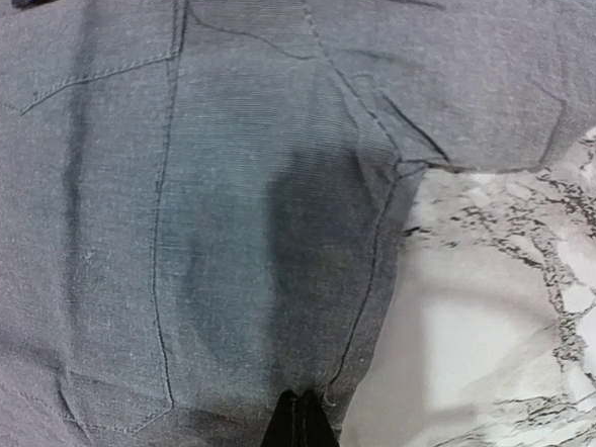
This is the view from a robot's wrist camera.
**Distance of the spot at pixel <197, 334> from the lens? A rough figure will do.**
I'd estimate 9 cm.

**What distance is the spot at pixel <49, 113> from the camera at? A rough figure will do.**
Somewhere near 9 cm.

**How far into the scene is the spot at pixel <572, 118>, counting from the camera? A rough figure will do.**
Its depth is about 8 cm.

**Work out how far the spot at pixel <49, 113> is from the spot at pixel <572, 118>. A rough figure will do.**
Best guess: 17 cm.

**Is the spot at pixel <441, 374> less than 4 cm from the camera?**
No

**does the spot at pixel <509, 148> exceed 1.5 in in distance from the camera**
Yes

